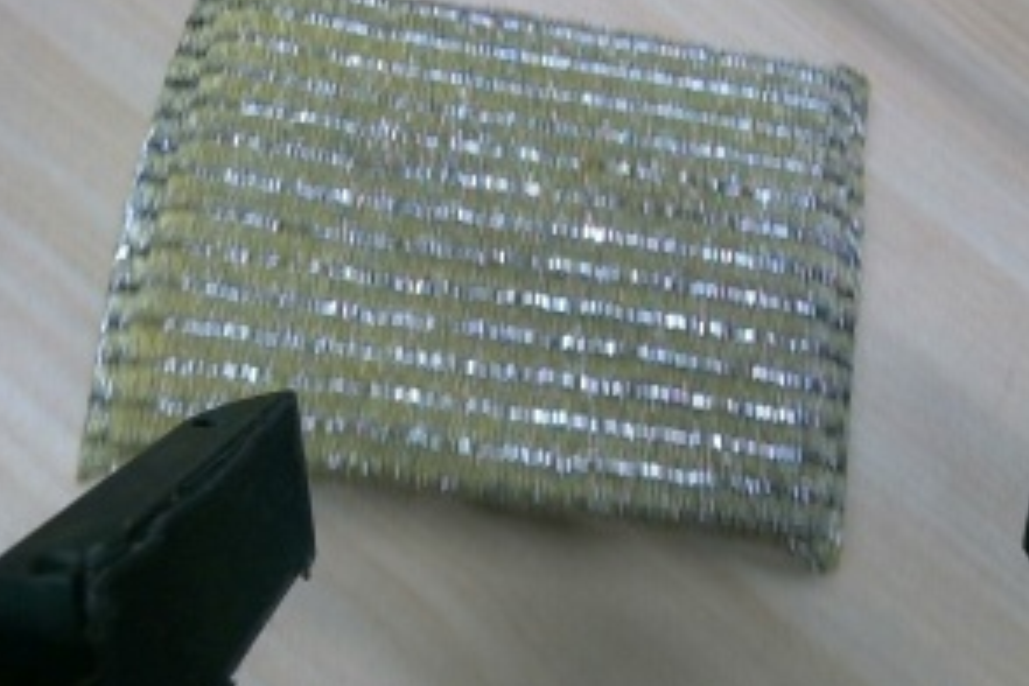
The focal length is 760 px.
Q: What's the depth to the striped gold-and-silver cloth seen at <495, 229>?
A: About 13.8 centimetres from the camera.
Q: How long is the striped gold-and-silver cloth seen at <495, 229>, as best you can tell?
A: Best guess, 13.3 centimetres.
